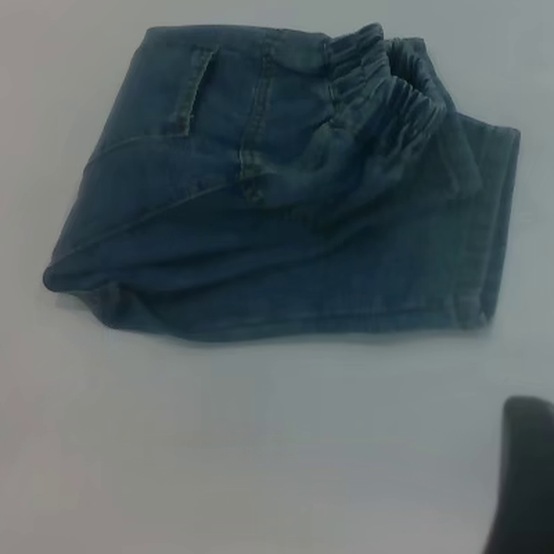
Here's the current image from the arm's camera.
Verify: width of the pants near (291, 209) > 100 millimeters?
yes
